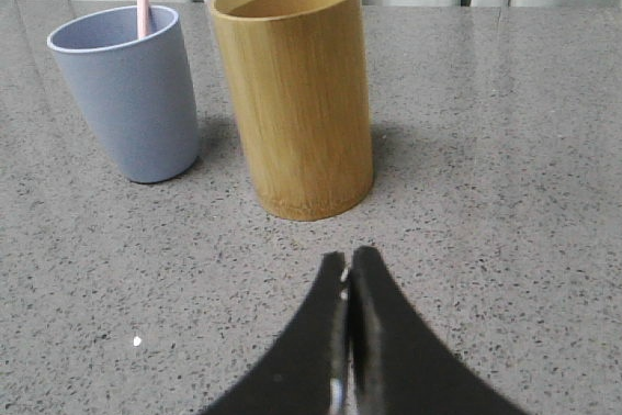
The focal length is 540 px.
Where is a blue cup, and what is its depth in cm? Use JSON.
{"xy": [129, 83], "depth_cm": 32.0}
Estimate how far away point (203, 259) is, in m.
0.308
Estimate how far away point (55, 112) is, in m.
0.479
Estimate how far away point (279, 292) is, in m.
0.283
